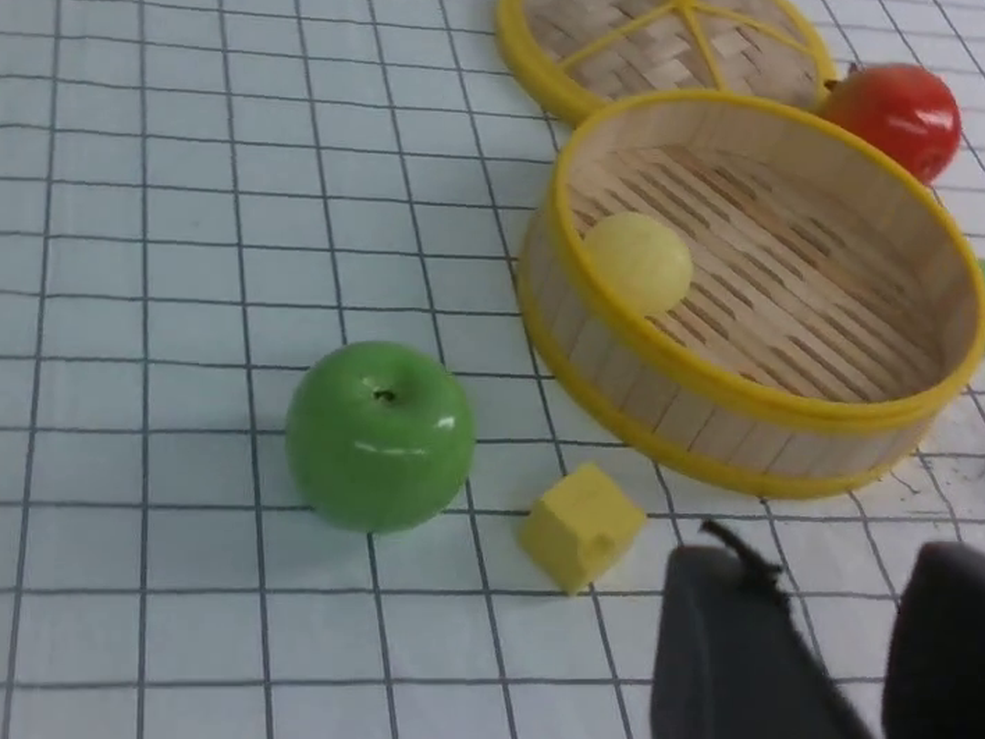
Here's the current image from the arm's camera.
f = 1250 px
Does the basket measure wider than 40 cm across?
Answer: no
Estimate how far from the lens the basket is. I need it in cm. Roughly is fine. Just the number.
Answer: 56
